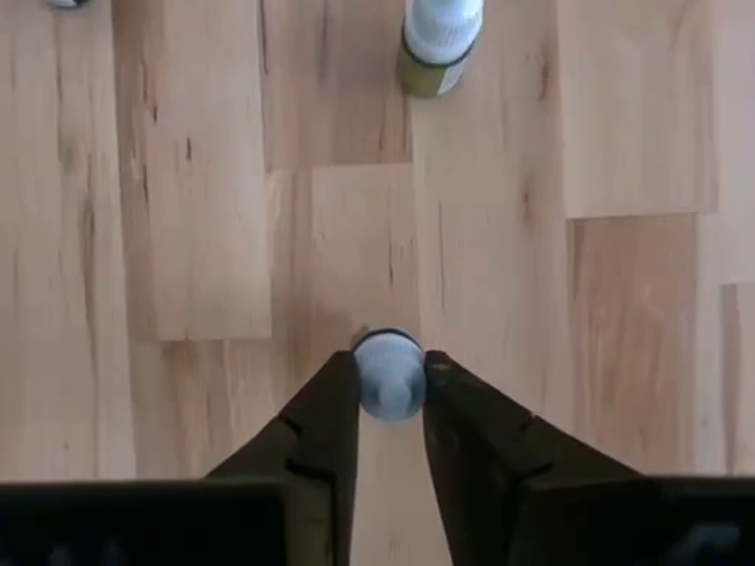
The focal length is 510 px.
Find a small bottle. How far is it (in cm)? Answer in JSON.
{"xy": [425, 54], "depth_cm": 12.2}
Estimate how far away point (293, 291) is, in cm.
15.2
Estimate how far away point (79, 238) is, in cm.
15.4
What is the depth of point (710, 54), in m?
0.148
